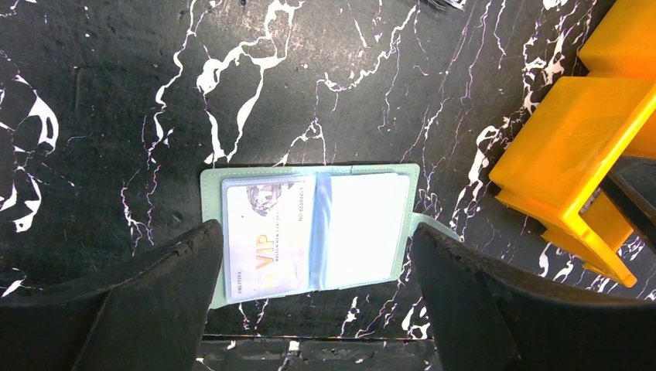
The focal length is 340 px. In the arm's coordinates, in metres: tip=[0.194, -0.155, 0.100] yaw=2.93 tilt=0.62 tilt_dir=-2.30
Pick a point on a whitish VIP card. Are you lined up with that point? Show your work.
Whitish VIP card: pixel (269, 205)
Going straight down, the gripper lands at: (278, 177)
Error right in the picture ~ -0.007 m
Error up in the picture ~ -0.018 m
Picture right, in the arm's axes = (cos(yaw), sin(yaw)) = (cos(2.93), sin(2.93)) = (-0.978, 0.210)
Picture up, in the arm's axes = (-sin(yaw), cos(yaw)) = (-0.210, -0.978)
Move = error right * picture right + error up * picture up = -0.007 * (-0.978, 0.210) + (-0.018) * (-0.210, -0.978) = (0.011, 0.016) m
Goal = tip + move = (0.194, -0.155) + (0.011, 0.016) = (0.205, -0.139) m
Length of the move = sqrt(0.011**2 + 0.016**2) = 0.019 m
Lined up (within 0.02 m)? 0.019 < 0.02, so yes
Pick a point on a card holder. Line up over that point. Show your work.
Card holder: pixel (324, 260)
Going straight down, the gripper lands at: (278, 177)
Error right in the picture ~ 0.032 m
Error up in the picture ~ -0.070 m
Picture right, in the arm's axes = (cos(yaw), sin(yaw)) = (cos(2.93), sin(2.93)) = (-0.978, 0.210)
Picture up, in the arm's axes = (-sin(yaw), cos(yaw)) = (-0.210, -0.978)
Move = error right * picture right + error up * picture up = 0.032 * (-0.978, 0.210) + (-0.070) * (-0.210, -0.978) = (-0.017, 0.075) m
Goal = tip + move = (0.194, -0.155) + (-0.017, 0.075) = (0.177, -0.080) m
Length of the move = sqrt((-0.017)**2 + 0.075**2) = 0.077 m
Lined up already (within 0.02 m)? 0.077 >= 0.02, so no
